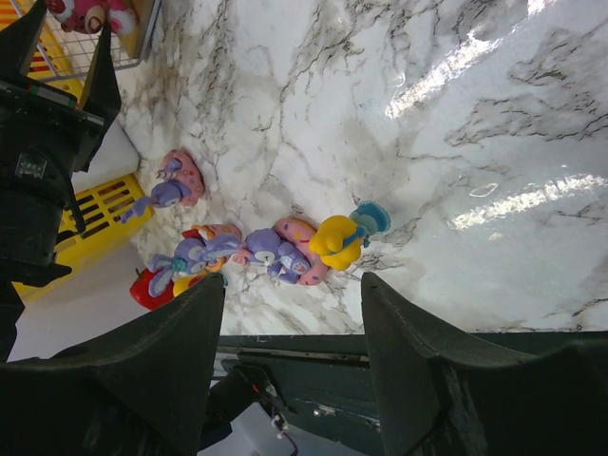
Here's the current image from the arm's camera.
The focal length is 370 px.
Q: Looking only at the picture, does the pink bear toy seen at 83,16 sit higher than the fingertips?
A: Yes.
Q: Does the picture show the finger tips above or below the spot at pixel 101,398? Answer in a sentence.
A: The finger tips appear above the spot at pixel 101,398 in the picture.
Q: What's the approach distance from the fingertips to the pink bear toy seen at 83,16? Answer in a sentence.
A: The approach-axis offset between the TCP and the pink bear toy seen at 83,16 is 9.4 inches.
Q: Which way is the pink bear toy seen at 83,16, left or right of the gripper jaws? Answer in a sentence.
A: For alignment with the pink bear toy seen at 83,16, the direction of travel is left.
